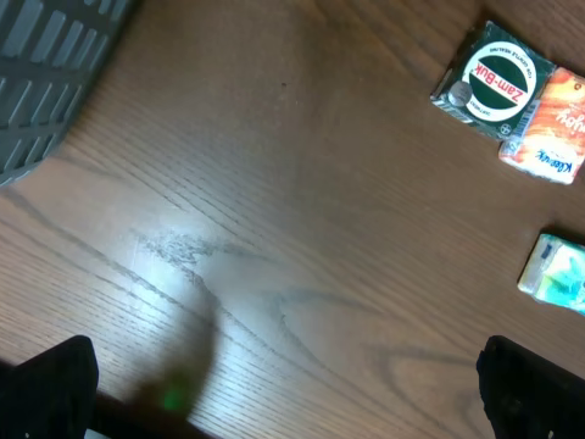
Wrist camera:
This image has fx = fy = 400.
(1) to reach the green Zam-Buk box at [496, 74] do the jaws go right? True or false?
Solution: true
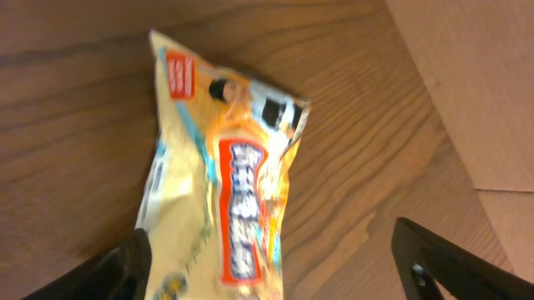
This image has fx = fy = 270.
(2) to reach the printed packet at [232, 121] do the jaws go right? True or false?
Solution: false
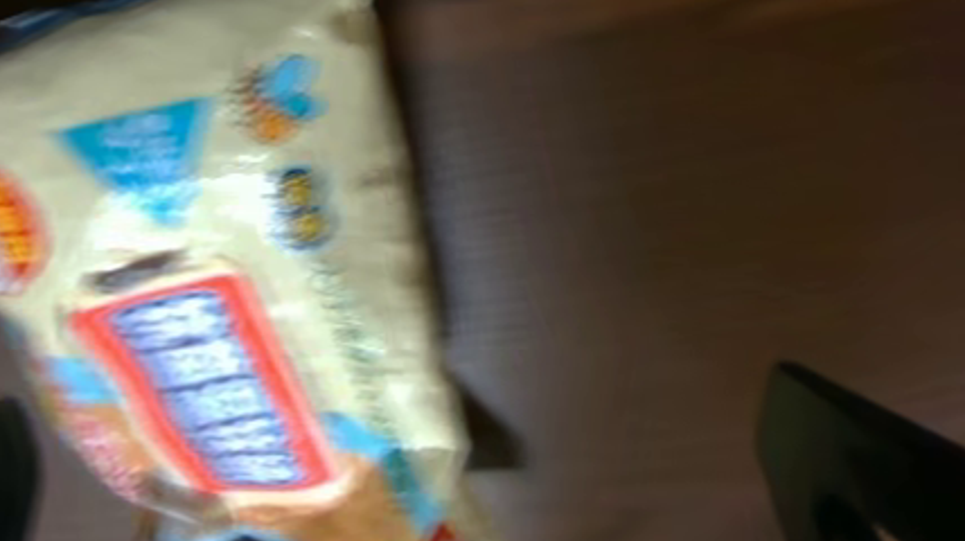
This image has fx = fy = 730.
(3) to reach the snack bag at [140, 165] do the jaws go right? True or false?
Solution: false
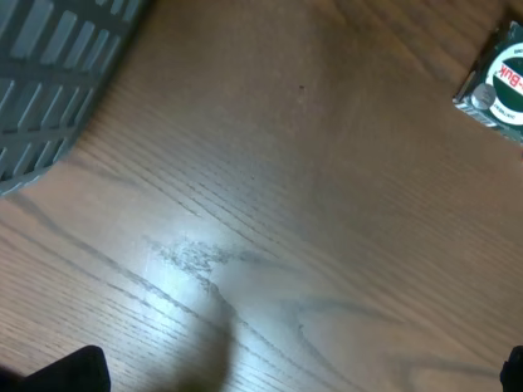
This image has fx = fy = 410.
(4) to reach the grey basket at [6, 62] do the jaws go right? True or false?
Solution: false
